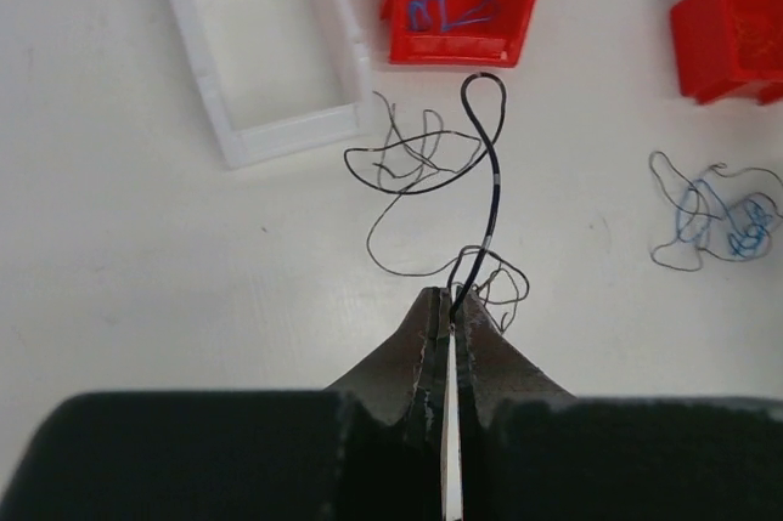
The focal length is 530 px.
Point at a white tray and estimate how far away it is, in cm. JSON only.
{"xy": [279, 54], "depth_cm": 45.0}
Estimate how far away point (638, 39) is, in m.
0.562
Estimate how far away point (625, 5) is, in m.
0.562
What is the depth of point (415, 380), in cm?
8.0
